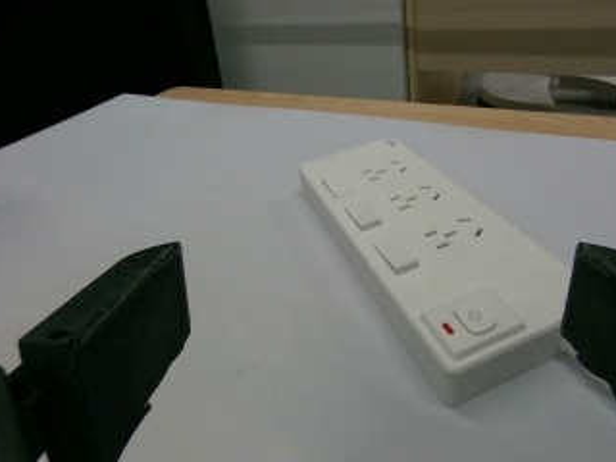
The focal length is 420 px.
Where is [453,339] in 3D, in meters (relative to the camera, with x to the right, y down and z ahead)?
(0.062, 0.046, 0.174)

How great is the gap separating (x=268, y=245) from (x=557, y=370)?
0.626ft

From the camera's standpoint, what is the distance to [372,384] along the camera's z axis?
196 millimetres

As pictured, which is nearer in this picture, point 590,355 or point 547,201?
point 590,355

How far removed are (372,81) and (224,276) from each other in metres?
1.447

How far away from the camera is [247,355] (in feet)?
0.735

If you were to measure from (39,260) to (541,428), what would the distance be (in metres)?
0.353

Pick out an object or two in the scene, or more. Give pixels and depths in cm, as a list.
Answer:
- power strip [420,253]: 22.5 cm

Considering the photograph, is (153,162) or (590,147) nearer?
(590,147)

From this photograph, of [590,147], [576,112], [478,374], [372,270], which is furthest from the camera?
[576,112]

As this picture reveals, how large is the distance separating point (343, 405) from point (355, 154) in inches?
7.88

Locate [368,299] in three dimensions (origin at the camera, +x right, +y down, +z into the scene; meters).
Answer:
(0.035, 0.039, 0.240)

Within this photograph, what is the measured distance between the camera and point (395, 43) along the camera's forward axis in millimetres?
1436

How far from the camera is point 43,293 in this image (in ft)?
0.982

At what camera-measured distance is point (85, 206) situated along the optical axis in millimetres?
396

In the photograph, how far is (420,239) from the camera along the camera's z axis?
0.233 metres

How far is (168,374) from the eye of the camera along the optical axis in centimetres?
22.3

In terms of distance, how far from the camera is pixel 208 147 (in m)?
0.456
